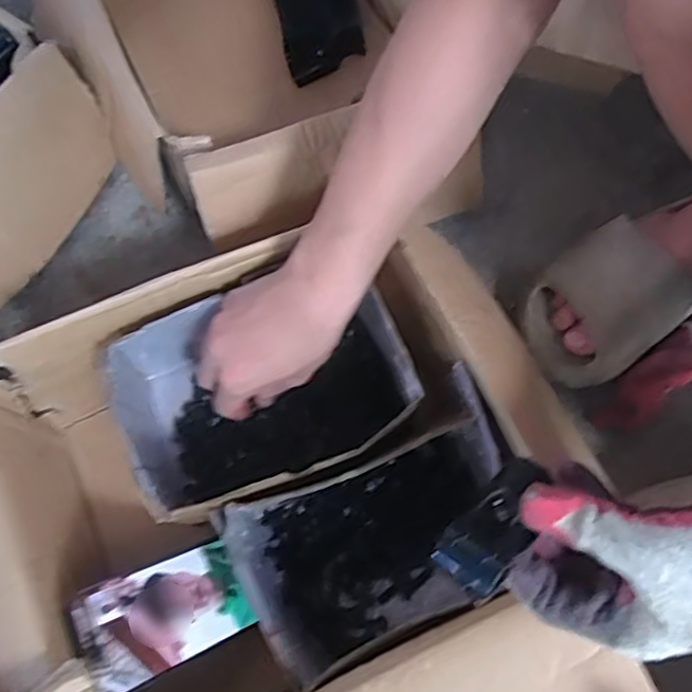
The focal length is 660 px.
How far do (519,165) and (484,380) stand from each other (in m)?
0.315

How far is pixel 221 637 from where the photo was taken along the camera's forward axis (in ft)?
1.554

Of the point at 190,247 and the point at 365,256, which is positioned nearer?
the point at 365,256

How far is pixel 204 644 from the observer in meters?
0.466

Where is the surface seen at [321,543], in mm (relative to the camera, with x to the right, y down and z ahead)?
(-20, 153, 527)

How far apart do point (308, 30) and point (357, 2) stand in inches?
2.32

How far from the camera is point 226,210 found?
0.550 meters

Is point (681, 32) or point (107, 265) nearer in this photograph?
point (681, 32)

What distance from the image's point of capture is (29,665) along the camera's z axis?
39.6 cm

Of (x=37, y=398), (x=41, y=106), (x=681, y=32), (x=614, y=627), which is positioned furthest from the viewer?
(x=41, y=106)

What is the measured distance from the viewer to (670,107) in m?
0.386

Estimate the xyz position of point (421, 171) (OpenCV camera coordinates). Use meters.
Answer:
(0.049, -0.112, 0.418)

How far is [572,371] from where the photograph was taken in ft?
1.859

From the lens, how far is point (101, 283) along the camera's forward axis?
0.640 metres

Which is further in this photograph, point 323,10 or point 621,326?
point 323,10

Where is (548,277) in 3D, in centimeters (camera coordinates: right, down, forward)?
(17.7, -6.1, 57.5)

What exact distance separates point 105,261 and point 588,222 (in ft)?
1.585

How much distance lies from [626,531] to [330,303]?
0.226 metres

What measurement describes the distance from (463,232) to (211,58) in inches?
13.96

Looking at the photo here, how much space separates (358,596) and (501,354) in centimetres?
21.7

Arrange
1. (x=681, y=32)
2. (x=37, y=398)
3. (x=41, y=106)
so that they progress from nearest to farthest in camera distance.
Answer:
(x=681, y=32) → (x=37, y=398) → (x=41, y=106)

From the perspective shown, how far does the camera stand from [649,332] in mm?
553

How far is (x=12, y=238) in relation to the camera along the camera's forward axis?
24.15 inches
